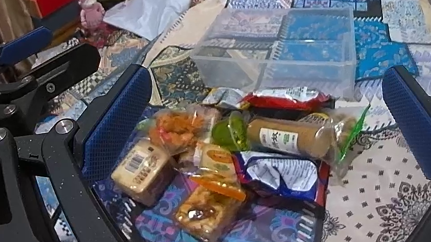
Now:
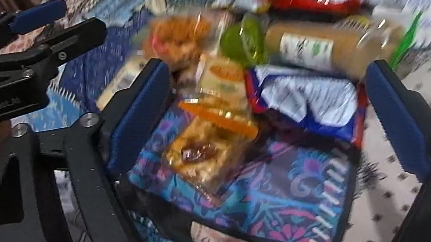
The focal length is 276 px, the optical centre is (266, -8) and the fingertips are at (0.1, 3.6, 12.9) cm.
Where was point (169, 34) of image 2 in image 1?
[171, 126]
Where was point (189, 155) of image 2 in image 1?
[194, 214]
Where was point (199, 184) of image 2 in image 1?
[202, 235]
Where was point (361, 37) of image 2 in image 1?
[318, 129]
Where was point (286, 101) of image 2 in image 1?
[265, 175]
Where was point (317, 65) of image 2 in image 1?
[287, 150]
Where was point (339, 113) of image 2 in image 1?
[305, 182]
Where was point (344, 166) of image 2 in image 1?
[312, 220]
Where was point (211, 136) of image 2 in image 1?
[210, 201]
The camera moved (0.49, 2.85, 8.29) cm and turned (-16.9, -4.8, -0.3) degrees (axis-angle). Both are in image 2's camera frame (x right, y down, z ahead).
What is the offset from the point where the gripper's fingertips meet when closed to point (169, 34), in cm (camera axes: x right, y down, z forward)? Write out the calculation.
In image 1: (171, 126)
Lens distortion: too large to triangulate
Depth by eye ≈ 25.6 cm
Right of the camera ≈ -9.5 cm
Down from the camera ≈ 4.1 cm
Offset = (right, down, depth) - fingertips = (-9.5, 4.1, 25.6) - (0.1, 3.6, 12.9) = (-9.6, 0.5, 12.7) cm
Is that point where the fingertips would close? no
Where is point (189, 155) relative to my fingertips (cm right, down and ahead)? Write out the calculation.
In image 1: (194, 214)
Lens distortion: too large to triangulate
Depth by eye ≈ 17.3 cm
Right of the camera ≈ -5.7 cm
Down from the camera ≈ 12.1 cm
Offset = (right, down, depth) - fingertips = (-5.7, 12.1, 17.3) - (0.1, 3.6, 12.9) = (-5.8, 8.5, 4.4) cm
Is that point where the fingertips would close? no
